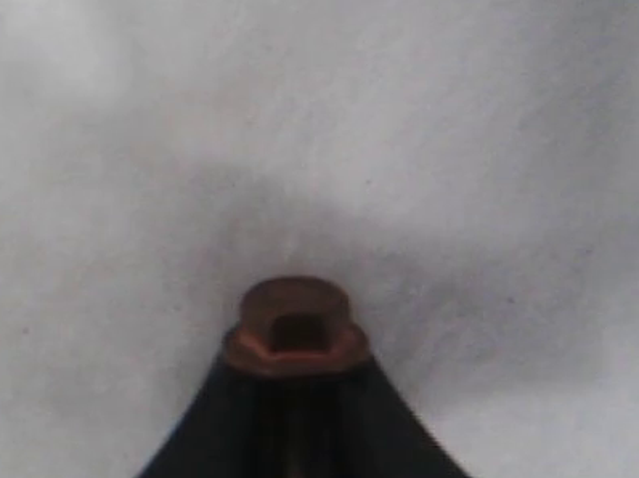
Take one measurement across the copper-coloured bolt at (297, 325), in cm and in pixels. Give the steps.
Actual span ≈ 1.8 cm
Edge pixels: (229, 332), (351, 321)
Span in the image = √((351 − 229)² + (332 − 321)²) = 122 px
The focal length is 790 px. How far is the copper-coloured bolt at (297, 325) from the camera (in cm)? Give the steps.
Distance from the camera = focal length × actual span ÷ span in the image = 790 × 1.8 ÷ 122 = 11.7 cm
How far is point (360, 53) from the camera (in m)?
0.117
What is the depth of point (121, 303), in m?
0.120
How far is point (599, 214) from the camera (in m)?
0.123
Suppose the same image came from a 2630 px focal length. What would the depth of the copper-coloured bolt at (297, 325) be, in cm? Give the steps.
Distance from the camera = focal length × actual span ÷ span in the image = 2630 × 1.8 ÷ 122 = 38.8 cm
